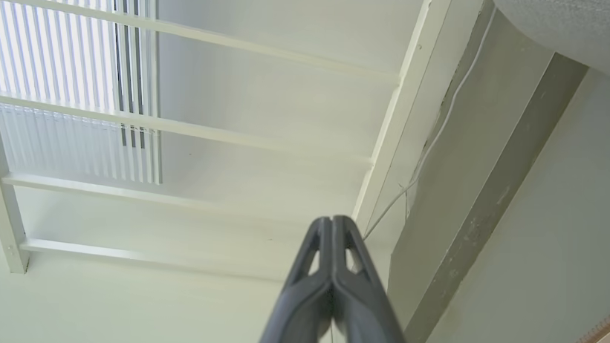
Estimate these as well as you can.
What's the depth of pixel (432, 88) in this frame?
917mm.
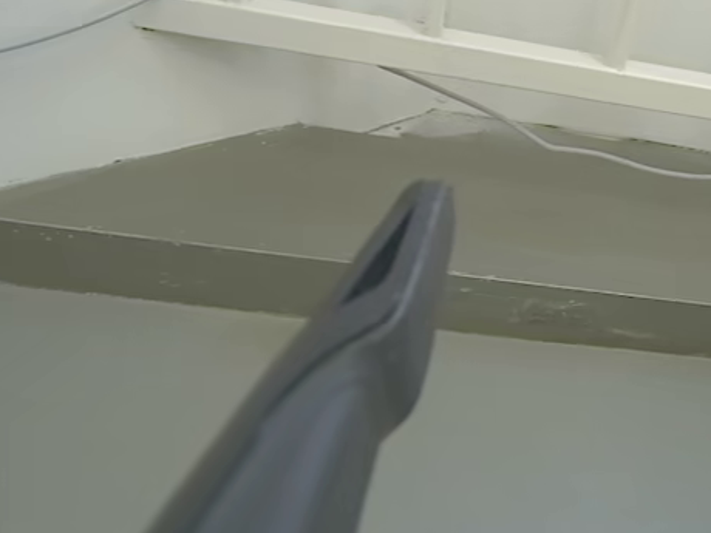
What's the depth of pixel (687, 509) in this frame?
626mm.
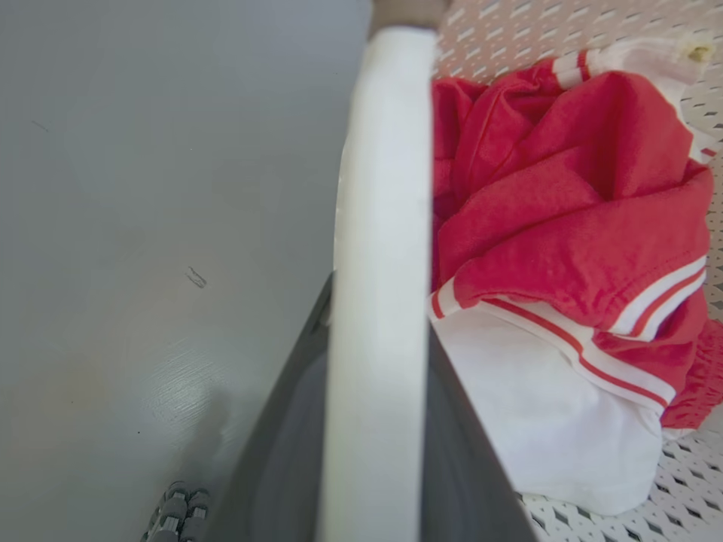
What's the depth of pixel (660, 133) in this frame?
143mm.
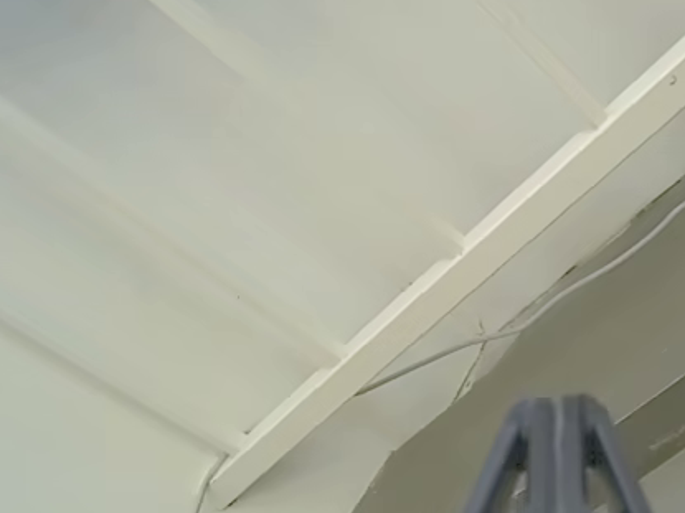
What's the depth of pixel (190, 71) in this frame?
1006mm.
